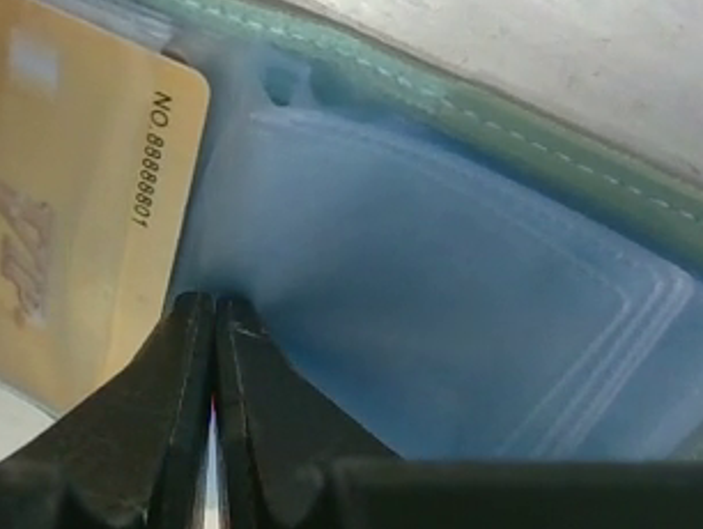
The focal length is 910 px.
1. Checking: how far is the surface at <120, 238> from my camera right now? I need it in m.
The depth is 0.143m.
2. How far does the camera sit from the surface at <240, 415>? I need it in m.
Roughly 0.093m from the viewpoint.
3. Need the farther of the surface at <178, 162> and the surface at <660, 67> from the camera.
I'd go with the surface at <178, 162>.
